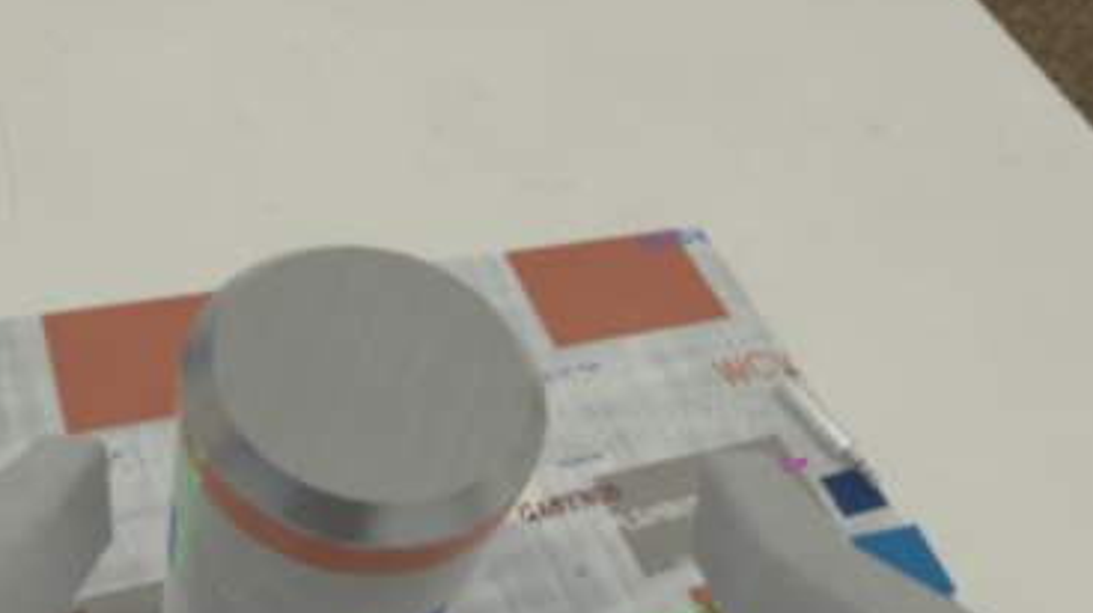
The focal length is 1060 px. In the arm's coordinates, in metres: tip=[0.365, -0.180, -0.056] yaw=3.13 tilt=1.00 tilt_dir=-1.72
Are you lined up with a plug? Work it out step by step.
Plug: pixel (823, 427)
Where the gripper would land if lowered straight down: (387, 538)
Offset right in the picture ≈ 0.161 m
Offset up in the picture ≈ 0.130 m
Picture right, in the arm's axes = (cos(yaw), sin(yaw)) = (cos(3.13), sin(3.13)) = (-1.000, 0.012)
Picture up, in the arm's axes = (-sin(yaw), cos(yaw)) = (-0.012, -1.000)
Move = offset right · picture right + offset up · picture up = 0.161 · (-1.000, 0.012) + 0.130 · (-0.012, -1.000) = (-0.163, -0.128) m
Target = tip + move = (0.365, -0.180) + (-0.163, -0.128) = (0.202, -0.308) m
Length of the move = √((-0.163)² + (-0.128)²) = 0.207 m
Lined up (within 0.02 m)? 0.207 ≥ 0.02, so no
